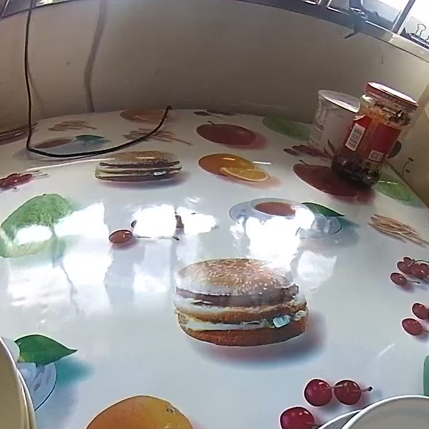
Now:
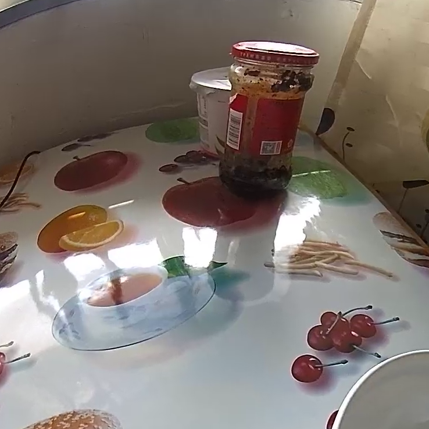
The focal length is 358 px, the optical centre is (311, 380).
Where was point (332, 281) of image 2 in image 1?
[407, 243]
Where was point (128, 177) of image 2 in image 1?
[260, 147]
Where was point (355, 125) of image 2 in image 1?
[414, 157]
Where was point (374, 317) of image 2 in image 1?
out of view
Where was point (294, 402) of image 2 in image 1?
[393, 292]
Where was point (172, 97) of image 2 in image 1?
[282, 102]
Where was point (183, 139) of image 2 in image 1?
[295, 135]
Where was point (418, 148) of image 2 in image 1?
out of view
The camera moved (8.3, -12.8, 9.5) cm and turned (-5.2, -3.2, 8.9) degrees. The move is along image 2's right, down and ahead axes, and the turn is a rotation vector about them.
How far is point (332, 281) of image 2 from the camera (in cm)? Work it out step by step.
Match in image 1: (407, 243)
Lens distortion: too large to triangulate
Depth by eye ~ 24.4 cm
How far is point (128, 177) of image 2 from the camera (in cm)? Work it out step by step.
Match in image 1: (260, 147)
Lens distortion: too large to triangulate
Depth by eye ~ 27.0 cm
